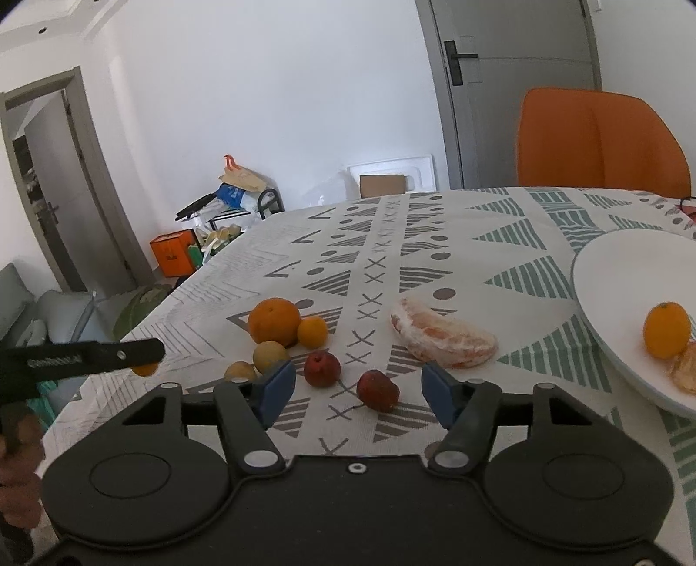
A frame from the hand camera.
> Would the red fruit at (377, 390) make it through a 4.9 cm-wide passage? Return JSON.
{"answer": true}
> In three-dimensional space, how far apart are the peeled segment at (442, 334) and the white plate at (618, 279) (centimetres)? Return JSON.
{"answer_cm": 15.8}
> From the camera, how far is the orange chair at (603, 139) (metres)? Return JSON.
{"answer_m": 0.532}
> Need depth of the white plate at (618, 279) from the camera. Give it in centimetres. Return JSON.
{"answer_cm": 19.8}
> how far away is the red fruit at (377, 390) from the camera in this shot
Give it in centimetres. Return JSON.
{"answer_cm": 18.0}
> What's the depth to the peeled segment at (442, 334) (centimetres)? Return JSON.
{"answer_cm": 20.4}
